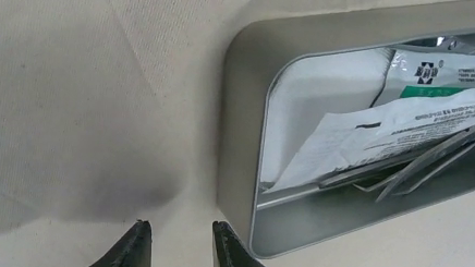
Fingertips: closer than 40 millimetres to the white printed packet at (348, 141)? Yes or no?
No.
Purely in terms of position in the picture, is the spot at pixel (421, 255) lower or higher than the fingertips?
The spot at pixel (421, 255) is lower in the picture.
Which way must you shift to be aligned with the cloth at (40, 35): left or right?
My answer: left.
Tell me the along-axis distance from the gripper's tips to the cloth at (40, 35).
About 0.021 metres.
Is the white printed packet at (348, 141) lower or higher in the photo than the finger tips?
The white printed packet at (348, 141) is higher in the photo.
